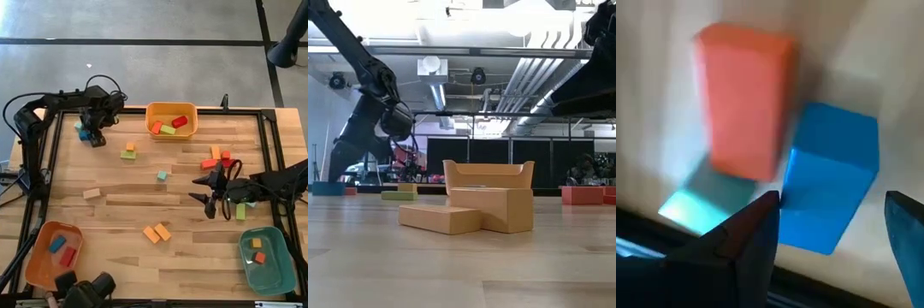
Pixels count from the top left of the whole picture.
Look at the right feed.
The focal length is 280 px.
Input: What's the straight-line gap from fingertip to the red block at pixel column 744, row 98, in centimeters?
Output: 5.3
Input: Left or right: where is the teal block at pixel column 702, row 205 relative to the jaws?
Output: left
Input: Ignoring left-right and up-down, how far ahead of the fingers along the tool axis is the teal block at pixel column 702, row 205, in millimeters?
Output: 11
